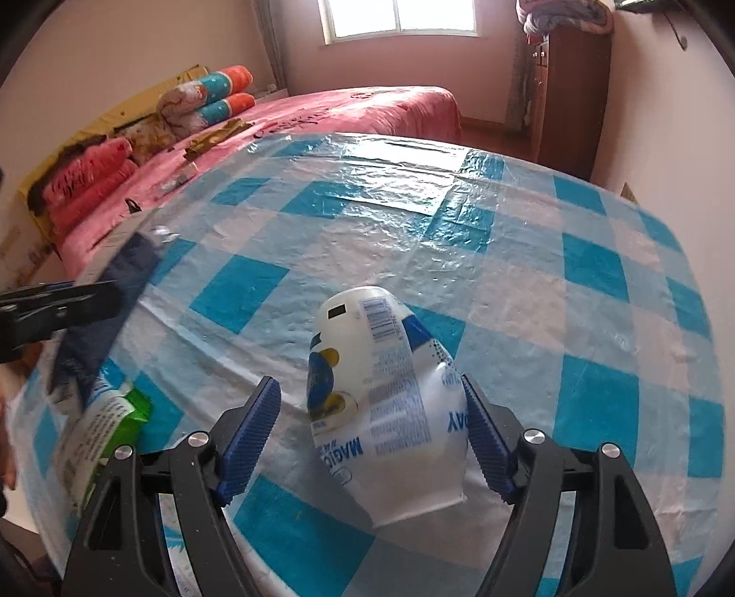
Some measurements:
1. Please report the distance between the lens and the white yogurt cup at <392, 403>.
Approximately 9.2 centimeters.
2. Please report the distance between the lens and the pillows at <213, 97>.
Approximately 141.8 centimeters.
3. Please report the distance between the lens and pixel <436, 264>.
Approximately 17.2 centimeters.
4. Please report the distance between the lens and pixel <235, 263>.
Approximately 19.5 centimeters.
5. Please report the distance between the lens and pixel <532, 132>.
Approximately 143.2 centimeters.
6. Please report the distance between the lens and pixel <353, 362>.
Approximately 10.2 centimeters.
